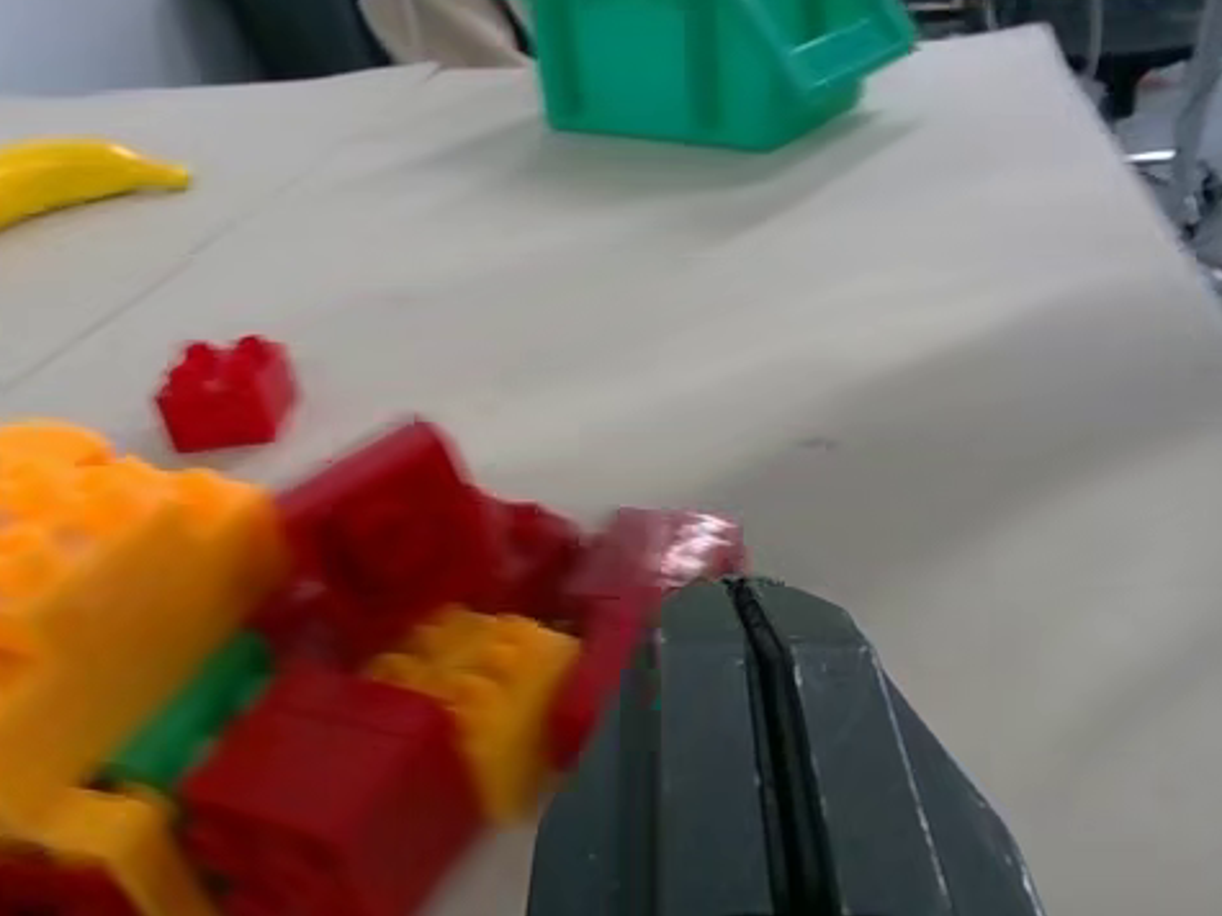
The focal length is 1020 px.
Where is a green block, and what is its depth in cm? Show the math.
Location: (183, 716)
Edges: (131, 787), (261, 640)
Size in the image = sqrt((261 - 131)^2 + (787 - 640)^2) = 196 px
Physical size: about 3.3 cm
Distance = focal length * physical size / size in the image = 1020 * 3.3 / 196 = 17.2 cm
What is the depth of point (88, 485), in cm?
17.6
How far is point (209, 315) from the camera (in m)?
0.39
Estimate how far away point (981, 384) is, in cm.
29.2
